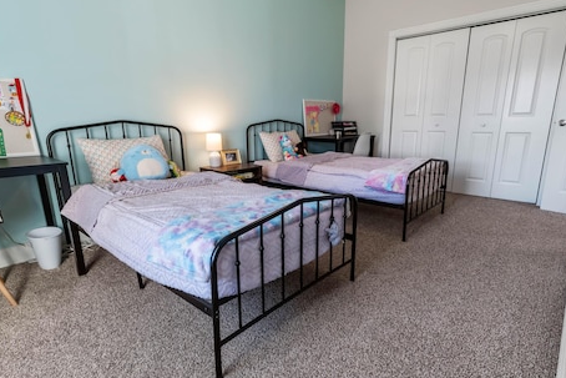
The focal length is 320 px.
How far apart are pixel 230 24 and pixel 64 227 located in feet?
8.10

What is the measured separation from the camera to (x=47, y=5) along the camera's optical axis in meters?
2.38

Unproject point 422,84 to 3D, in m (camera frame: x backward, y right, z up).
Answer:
(-4.19, 1.90, 1.42)

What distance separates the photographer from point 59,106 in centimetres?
252

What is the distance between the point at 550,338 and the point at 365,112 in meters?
3.90

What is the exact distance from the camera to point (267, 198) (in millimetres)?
1902

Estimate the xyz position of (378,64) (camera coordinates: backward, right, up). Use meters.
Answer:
(-4.54, 1.41, 1.81)

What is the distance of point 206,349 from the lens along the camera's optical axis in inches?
58.9

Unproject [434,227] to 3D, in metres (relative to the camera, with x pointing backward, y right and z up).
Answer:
(-2.91, 1.45, -0.37)

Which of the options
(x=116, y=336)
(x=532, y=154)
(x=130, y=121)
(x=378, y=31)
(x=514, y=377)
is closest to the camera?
(x=514, y=377)

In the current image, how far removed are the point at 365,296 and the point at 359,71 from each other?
151 inches

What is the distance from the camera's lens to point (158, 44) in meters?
2.94

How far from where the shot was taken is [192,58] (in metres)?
3.17

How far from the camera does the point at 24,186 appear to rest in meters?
2.45

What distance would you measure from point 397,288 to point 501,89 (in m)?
3.03

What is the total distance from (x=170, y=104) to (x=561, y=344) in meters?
3.26

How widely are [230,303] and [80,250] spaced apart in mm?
1139

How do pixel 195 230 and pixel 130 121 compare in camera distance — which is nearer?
pixel 195 230

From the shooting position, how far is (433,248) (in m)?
2.47

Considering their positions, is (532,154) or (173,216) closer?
(173,216)

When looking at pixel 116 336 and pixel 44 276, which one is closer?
pixel 116 336

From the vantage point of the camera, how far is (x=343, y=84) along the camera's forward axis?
4992mm

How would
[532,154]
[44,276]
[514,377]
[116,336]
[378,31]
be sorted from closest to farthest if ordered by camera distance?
[514,377], [116,336], [44,276], [532,154], [378,31]
